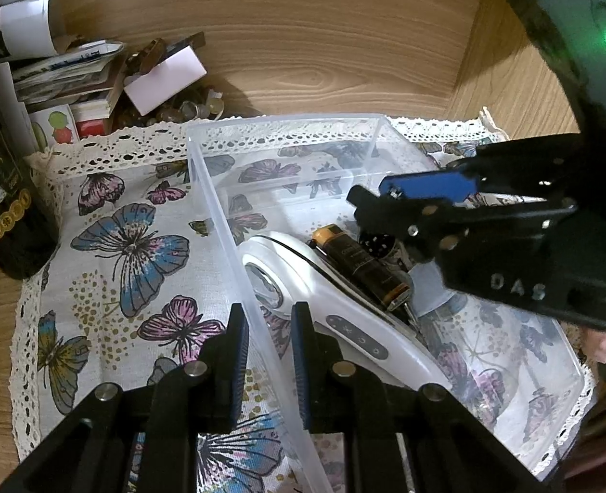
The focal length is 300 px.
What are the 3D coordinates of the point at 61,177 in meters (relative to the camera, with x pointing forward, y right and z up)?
(0.184, -0.203, 0.058)

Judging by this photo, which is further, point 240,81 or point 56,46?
point 240,81

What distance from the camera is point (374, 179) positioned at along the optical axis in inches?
10.43

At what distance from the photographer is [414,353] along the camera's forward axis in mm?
144

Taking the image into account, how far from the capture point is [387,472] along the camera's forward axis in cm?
4.6

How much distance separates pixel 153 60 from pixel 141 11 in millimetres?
92

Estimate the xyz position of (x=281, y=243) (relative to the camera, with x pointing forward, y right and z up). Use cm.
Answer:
(16.4, -1.2, 0.2)

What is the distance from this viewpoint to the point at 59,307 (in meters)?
0.147

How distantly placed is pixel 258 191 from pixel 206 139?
0.259 feet

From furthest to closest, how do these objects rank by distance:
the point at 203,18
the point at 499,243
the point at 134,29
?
the point at 203,18 → the point at 134,29 → the point at 499,243

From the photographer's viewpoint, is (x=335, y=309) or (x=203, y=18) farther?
(x=203, y=18)

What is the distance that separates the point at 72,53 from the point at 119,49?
0.133ft

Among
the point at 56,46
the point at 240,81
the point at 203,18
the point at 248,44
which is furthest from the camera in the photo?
the point at 240,81

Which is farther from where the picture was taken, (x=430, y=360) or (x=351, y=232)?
(x=351, y=232)

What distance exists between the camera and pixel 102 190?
8.03 inches

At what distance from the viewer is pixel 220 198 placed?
231mm

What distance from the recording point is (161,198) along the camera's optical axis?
0.220 metres

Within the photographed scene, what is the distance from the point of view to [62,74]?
5.01 inches

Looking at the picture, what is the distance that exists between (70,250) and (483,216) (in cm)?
25.2

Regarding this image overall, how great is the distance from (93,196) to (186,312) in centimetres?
13.9

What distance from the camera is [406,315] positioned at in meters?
0.184

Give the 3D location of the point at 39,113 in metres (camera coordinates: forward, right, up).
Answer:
(0.138, -0.195, 0.101)
